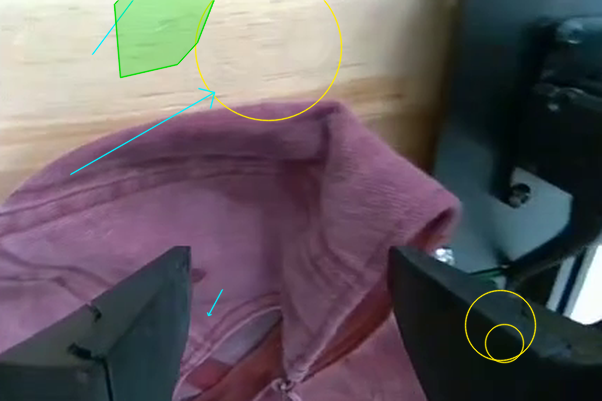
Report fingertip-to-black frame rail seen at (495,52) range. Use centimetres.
9.4 centimetres
